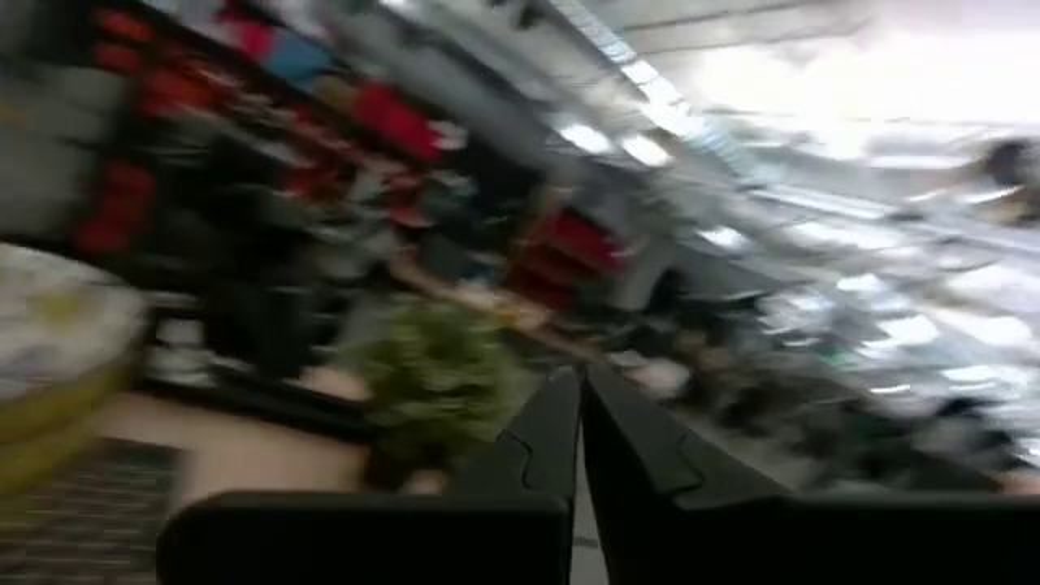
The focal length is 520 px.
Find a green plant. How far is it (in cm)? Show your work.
Location: (439, 368)
Edges: (369, 411), (499, 341)
Size in pixels = √((499 − 369)² + (411 − 341)²) = 148 px
True size ≈ 14.6 cm
Distance = focal length × true size ÷ size in pixels = 520 × 14.6 ÷ 148 = 51.3 cm
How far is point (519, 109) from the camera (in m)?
3.943
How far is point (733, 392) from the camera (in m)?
4.572
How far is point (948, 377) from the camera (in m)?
4.028
